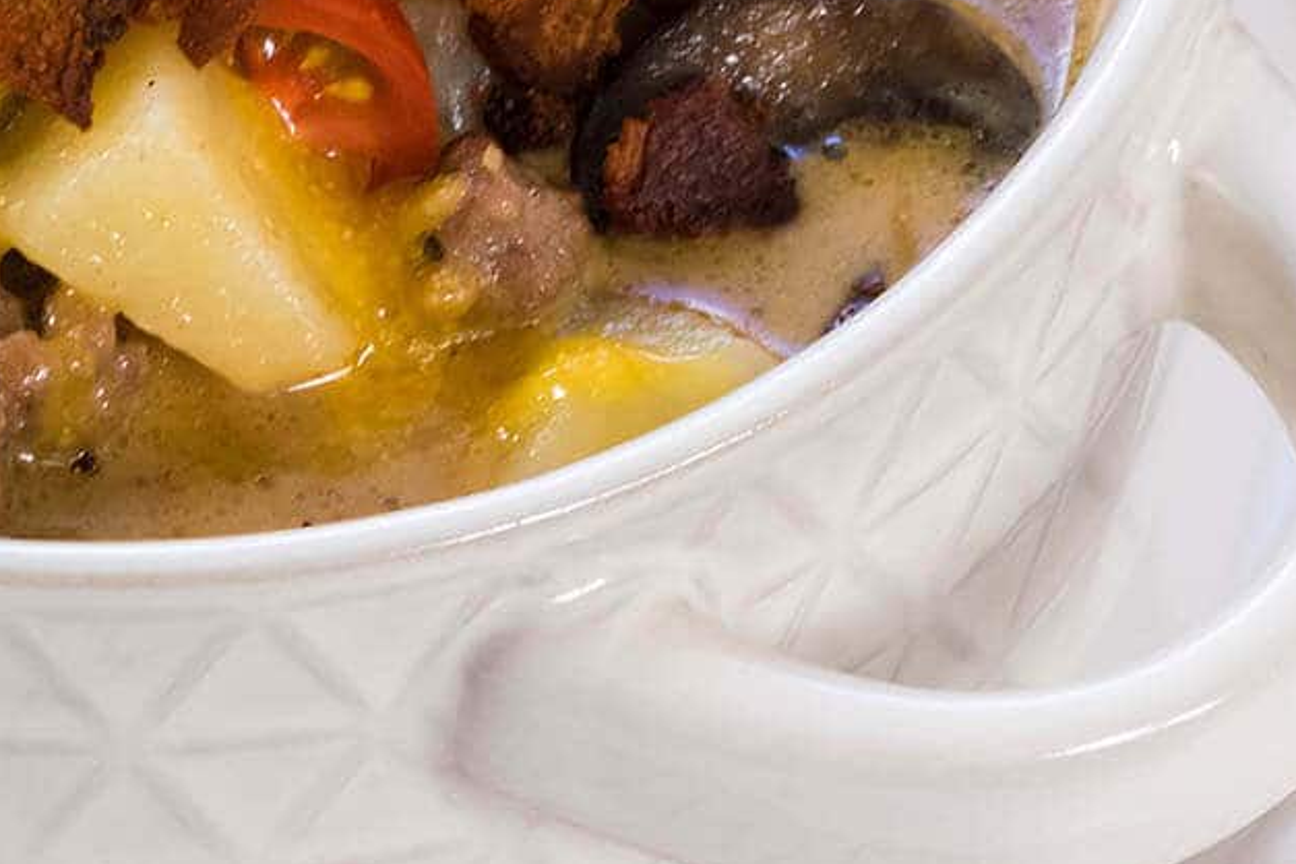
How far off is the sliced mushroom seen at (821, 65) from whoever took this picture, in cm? ~29.5 cm
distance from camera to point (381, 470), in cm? ~27.9 cm
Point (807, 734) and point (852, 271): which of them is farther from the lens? Point (852, 271)
